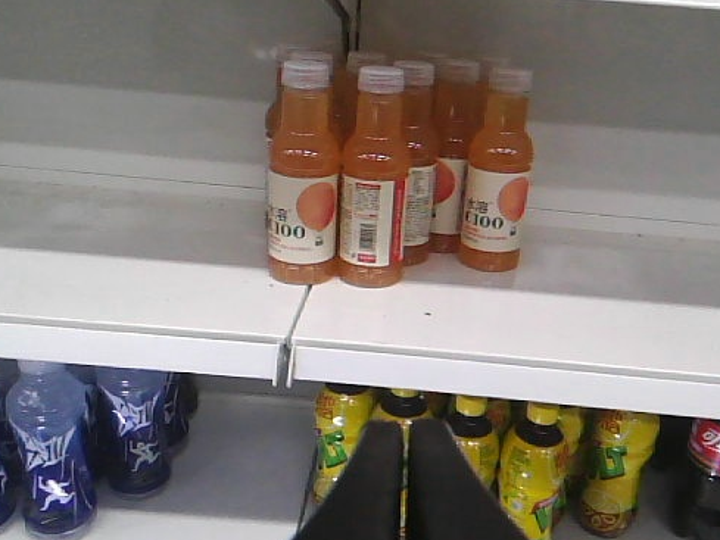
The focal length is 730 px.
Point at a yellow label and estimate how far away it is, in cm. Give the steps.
Pixel: (530, 470)
Edge pixels: (499, 485), (558, 495)
Size in pixels = sqrt((558 - 499)^2 + (495 - 485)^2) = 60 px
Real size ≈ 5.8 cm
Distance = focal length * real size / size in pixels = 730 * 5.8 / 60 = 70.6 cm
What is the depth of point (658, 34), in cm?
79.7
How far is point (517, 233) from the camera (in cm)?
74.4
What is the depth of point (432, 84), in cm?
69.0
